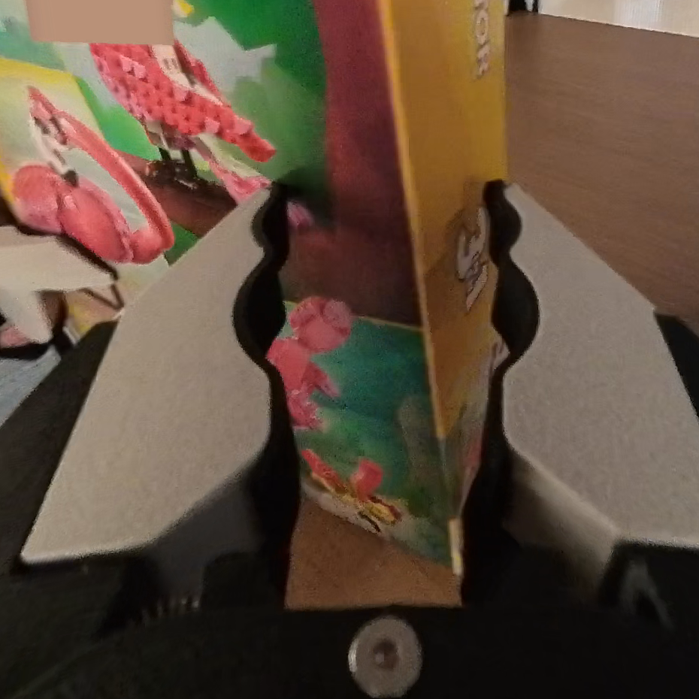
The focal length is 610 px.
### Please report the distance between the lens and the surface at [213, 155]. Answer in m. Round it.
0.15 m.

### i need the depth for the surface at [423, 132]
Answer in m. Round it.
0.12 m.

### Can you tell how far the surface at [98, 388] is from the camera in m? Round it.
0.09 m.

